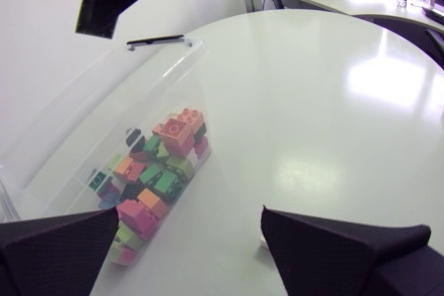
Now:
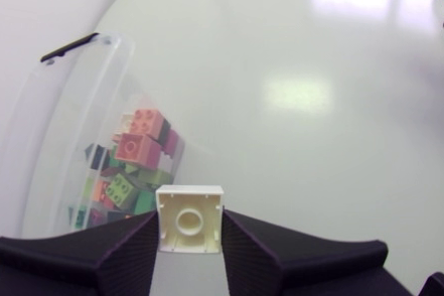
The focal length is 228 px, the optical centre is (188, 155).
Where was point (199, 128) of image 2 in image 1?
[225, 145]
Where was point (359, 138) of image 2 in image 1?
[355, 176]
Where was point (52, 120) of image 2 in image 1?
[111, 95]
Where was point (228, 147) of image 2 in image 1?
[245, 163]
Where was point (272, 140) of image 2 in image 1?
[283, 164]
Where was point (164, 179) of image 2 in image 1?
[188, 169]
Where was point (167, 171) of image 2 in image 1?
[192, 165]
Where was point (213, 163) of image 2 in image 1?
[230, 172]
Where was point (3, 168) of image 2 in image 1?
[56, 107]
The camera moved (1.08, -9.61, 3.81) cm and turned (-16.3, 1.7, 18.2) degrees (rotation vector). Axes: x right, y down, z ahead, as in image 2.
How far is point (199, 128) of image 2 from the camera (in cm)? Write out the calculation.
Match in image 1: (225, 145)
Lens distortion: small
Without the rotation = (225, 145) rotated by (16.3, -1.7, -18.2) degrees = (204, 68)
Parallax in y = 68 − 128 = -60 px
Pixels from centre = 68 − 155 = -87 px
Depth = (focal length × move down − pixels from centre × move ahead) / parallax = (228 × (-9.61) − (-87) × 3.81) / (-60) = (-2191.08 − (-331.47)) / (-60) = -1859.61 / (-60) = 31.0 cm
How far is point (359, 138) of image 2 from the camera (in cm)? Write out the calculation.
Match in image 1: (355, 176)
Lens distortion: too large to triangulate
Estimated depth ≈ 21.5 cm
